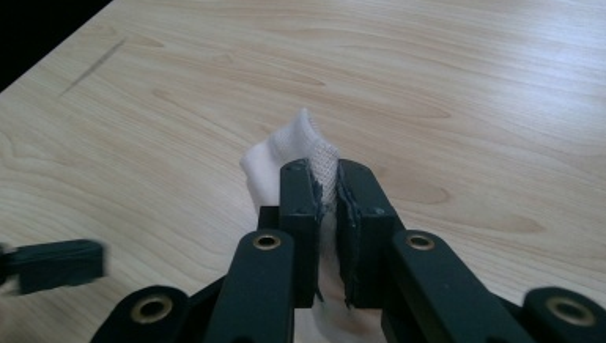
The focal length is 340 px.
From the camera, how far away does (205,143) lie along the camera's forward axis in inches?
10.25

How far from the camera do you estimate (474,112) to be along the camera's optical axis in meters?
0.241

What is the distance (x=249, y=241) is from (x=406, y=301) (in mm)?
33

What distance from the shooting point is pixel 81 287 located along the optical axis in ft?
0.695

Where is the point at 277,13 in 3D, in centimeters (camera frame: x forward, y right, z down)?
(33.7, -2.5, -15.7)

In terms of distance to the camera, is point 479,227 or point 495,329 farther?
point 479,227

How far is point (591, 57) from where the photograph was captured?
0.830 feet

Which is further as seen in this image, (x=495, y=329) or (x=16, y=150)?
(x=16, y=150)

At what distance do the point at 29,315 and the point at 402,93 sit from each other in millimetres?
291

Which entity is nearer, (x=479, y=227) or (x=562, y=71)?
(x=479, y=227)

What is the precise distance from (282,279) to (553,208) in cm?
20.2

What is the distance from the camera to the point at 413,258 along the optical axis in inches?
2.67

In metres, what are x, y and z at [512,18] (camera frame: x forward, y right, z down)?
(0.287, 0.175, -0.128)

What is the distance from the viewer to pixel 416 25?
0.298m

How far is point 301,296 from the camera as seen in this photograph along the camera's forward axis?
8.0cm

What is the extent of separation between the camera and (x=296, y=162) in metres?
0.110
